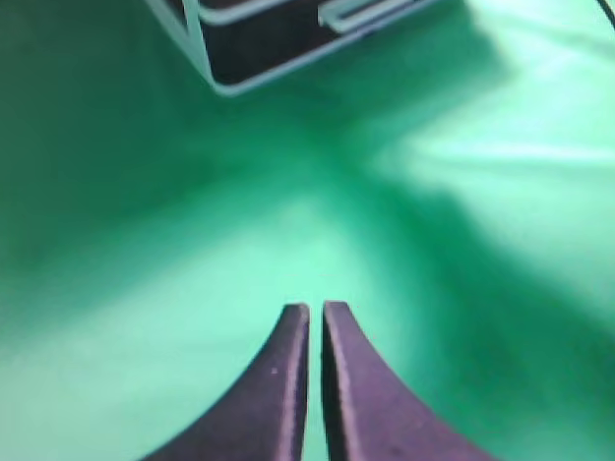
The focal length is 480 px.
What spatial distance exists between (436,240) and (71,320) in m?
0.314

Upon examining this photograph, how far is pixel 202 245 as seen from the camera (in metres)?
0.427

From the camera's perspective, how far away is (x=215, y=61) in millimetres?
469

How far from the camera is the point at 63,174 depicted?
453mm

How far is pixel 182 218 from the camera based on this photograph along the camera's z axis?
0.438 m

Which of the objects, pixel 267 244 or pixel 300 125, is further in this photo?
pixel 300 125

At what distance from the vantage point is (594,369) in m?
0.389

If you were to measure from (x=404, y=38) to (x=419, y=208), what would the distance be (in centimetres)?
22.3

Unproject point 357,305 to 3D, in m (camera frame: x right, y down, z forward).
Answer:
(0.042, 0.063, 0.408)

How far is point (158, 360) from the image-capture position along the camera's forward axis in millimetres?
383

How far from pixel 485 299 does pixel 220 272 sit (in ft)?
0.740

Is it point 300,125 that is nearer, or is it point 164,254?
point 164,254

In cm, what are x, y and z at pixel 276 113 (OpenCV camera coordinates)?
(-3.3, -12.1, 49.6)

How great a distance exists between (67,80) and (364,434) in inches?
21.21

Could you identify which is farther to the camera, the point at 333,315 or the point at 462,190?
the point at 462,190

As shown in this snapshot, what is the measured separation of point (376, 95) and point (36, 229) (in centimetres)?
35.0

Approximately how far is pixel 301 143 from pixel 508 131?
21.2 cm

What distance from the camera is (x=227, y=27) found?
43.8cm

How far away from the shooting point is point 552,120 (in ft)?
1.645

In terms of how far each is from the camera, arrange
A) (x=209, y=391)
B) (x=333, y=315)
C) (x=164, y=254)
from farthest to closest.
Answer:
(x=164, y=254) → (x=209, y=391) → (x=333, y=315)

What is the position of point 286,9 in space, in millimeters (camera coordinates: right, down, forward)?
(-20, -212, 458)

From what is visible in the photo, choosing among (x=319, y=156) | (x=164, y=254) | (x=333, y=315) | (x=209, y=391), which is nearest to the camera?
(x=333, y=315)

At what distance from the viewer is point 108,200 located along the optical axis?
0.443 m
